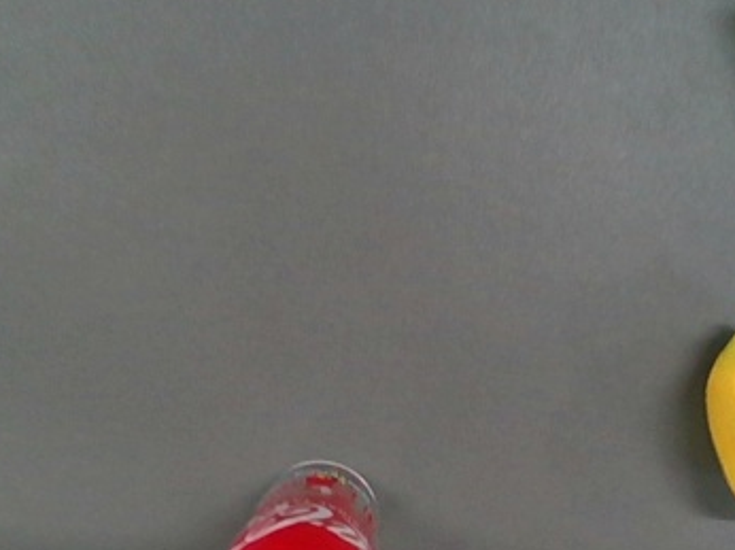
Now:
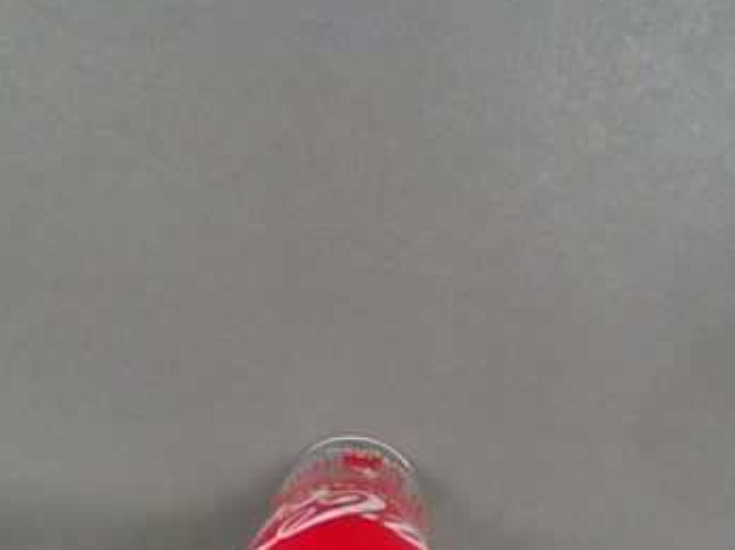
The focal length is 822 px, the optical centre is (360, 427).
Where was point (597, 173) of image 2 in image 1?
[498, 237]
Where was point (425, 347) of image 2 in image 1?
[365, 385]
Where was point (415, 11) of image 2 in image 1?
[341, 116]
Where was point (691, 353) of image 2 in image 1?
[587, 380]
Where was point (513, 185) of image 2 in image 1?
[429, 251]
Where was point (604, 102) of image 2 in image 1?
[500, 180]
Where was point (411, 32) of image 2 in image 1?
[339, 133]
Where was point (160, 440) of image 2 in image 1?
[152, 471]
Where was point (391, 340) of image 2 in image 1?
[337, 381]
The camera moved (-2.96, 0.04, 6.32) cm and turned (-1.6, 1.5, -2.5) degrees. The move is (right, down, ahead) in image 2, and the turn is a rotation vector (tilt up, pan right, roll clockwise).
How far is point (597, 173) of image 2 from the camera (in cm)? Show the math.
Same point in image 1: (498, 237)
Lens distortion: small
Without the rotation = (498, 237) rotated by (1.6, -1.5, 2.5) degrees = (485, 219)
Disparity in x = 485 - 597 = -112 px
Pixels from centre = 485 - 360 = 125 px
Depth = (focal length × move right - pixels from centre × move ahead) / disparity = (822 × (-2.96) - 125 × 6.32) / (-112) = (-2433.12 - 790) / (-112) = -3223.12 / (-112) = 28.8 cm
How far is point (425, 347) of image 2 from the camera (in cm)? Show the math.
Same point in image 1: (365, 385)
Lens distortion: small
Without the rotation = (365, 385) rotated by (1.6, -1.5, 2.5) degrees = (346, 362)
Disparity in x = 346 - 425 = -79 px
Pixels from centre = 346 - 360 = -14 px
Depth = (focal length × move right - pixels from centre × move ahead) / disparity = (822 × (-2.96) - (-14) × 6.32) / (-79) = (-2433.12 - (-88.48)) / (-79) = -2344.64 / (-79) = 29.7 cm
